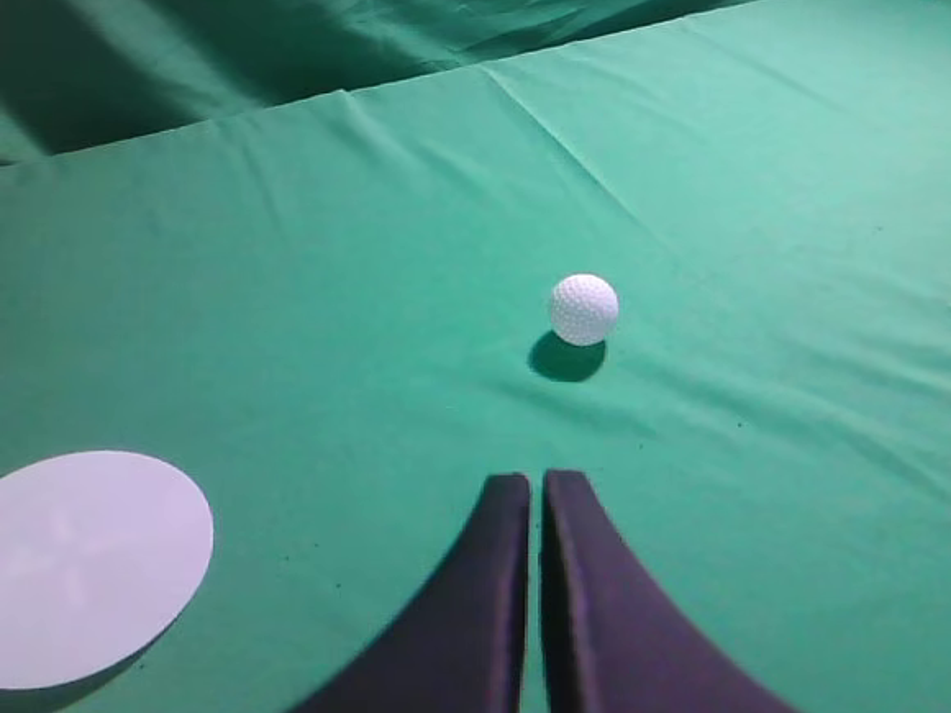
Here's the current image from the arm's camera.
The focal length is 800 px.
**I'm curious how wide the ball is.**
roughly 3.7 cm

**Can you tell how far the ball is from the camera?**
roughly 43.9 cm

